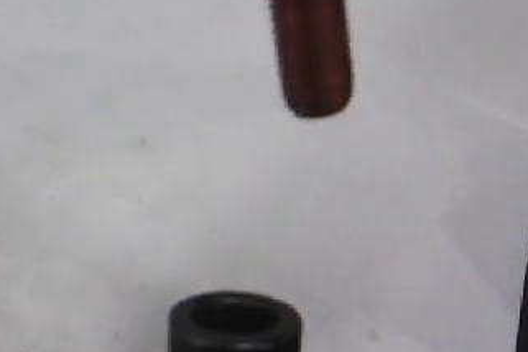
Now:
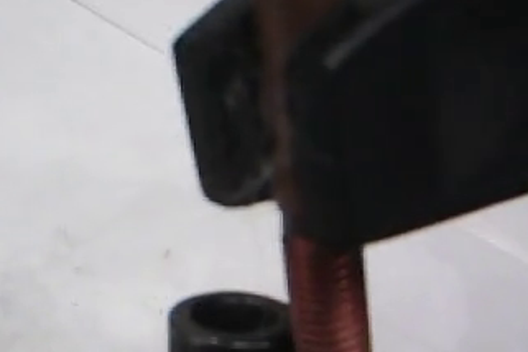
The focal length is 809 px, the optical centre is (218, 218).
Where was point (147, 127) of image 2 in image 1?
[114, 15]
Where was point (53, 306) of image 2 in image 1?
[28, 202]
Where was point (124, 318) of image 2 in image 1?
[102, 209]
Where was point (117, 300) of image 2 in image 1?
[94, 192]
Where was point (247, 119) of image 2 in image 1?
moved
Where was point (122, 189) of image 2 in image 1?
[92, 81]
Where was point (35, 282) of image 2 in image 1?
[7, 179]
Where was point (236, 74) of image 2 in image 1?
moved
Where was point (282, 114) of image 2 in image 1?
moved
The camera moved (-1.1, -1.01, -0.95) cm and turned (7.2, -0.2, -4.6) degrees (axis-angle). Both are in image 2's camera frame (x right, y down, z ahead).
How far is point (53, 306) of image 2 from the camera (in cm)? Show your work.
In image 1: (28, 202)
Lens distortion: small
Corrected for the turn = (28, 202) rotated by (-7.2, 0.2, 4.6) degrees = (28, 289)
Parallax in x = 28 − 53 = -25 px
Pixels from centre = 28 − 218 = -190 px
Depth = (focal length × move right − pixels from centre × move ahead) ÷ parallax = (809 × (-1.1) − (-190) × (-0.95)) ÷ (-25) = (-889.9 − 180.5) ÷ (-25) = -1070.4 ÷ (-25) = 42.8 cm
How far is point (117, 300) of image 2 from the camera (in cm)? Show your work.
In image 1: (94, 192)
Lens distortion: small
Corrected for the turn = (94, 192) rotated by (-7.2, 0.2, 4.6) degrees = (95, 284)
Parallax in x = 95 − 117 = -22 px
Pixels from centre = 95 − 218 = -123 px
Depth = (focal length × move right − pixels from centre × move ahead) ÷ parallax = (809 × (-1.1) − (-123) × (-0.95)) ÷ (-22) = (-889.9 − 116.85) ÷ (-22) = -1006.75 ÷ (-22) = 45.8 cm
